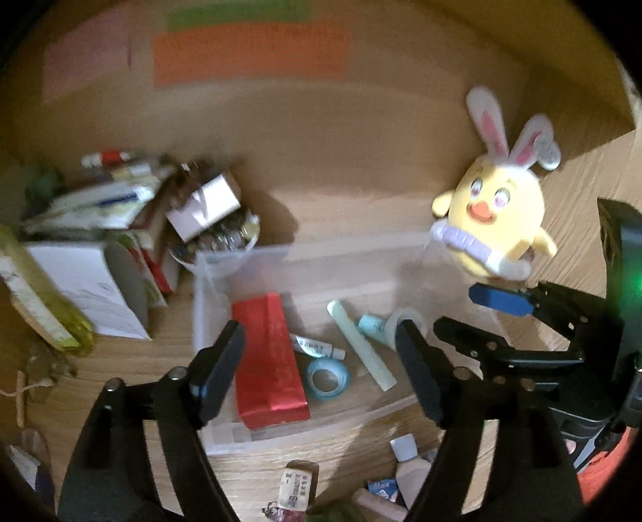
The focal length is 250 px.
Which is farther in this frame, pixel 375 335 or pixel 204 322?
pixel 375 335

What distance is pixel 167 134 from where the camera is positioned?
0.686 ft

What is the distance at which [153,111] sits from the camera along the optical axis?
0.604ft

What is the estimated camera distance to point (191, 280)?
0.269 metres

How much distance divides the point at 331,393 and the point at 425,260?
0.193 meters

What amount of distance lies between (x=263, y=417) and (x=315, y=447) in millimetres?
55

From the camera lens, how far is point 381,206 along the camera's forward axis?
363mm

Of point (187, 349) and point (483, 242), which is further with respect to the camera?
point (483, 242)

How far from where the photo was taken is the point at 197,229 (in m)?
0.222

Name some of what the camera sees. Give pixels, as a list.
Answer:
- clear bin [209, 441]

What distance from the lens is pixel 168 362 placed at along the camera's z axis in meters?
0.197

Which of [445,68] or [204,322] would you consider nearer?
[204,322]

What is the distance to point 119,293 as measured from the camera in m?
0.151

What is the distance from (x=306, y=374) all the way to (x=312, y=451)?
0.239 feet

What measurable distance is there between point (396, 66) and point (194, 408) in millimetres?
337

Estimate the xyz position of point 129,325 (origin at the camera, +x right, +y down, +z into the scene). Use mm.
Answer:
(-195, 67, 190)

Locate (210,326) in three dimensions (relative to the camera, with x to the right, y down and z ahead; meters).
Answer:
(-0.087, 0.052, 0.176)

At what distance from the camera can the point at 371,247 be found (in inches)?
9.95
